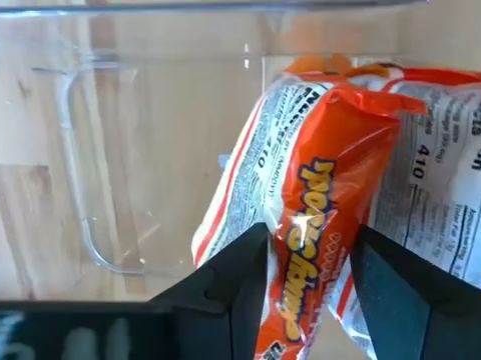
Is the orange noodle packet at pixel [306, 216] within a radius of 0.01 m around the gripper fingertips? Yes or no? no
